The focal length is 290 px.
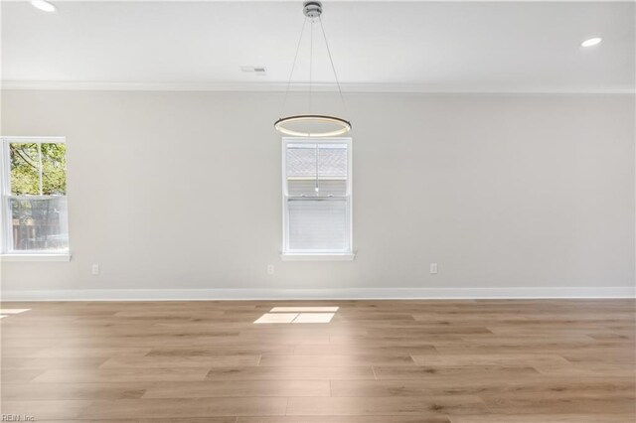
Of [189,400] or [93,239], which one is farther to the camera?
[93,239]

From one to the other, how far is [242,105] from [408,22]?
2.22m

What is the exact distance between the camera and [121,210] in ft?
12.3

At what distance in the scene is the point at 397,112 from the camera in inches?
149

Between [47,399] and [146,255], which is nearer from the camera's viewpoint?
[47,399]

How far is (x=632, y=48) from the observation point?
9.39 ft

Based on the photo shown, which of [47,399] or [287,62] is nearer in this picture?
[47,399]

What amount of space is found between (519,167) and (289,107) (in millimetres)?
3154

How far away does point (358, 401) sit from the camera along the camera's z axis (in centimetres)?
178

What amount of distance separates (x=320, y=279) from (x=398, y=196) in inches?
60.1

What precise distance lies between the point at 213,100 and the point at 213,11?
1.57 metres

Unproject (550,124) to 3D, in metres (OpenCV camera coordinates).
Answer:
(3.09, -1.16, 3.81)

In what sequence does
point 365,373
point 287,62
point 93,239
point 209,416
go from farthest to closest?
point 93,239
point 287,62
point 365,373
point 209,416

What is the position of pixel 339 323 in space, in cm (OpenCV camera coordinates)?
(22, 117, 301)

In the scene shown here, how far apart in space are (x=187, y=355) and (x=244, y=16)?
9.22 feet

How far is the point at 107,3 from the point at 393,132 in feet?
10.2

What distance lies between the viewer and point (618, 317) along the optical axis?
317 cm

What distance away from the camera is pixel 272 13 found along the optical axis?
2.30 m

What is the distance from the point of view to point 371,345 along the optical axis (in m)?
2.52

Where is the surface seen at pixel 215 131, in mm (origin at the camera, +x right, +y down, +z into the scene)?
(-1349, -1049, 3762)

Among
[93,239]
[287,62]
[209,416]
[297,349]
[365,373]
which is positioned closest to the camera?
[209,416]

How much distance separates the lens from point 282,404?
1756mm

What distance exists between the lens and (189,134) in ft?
12.3
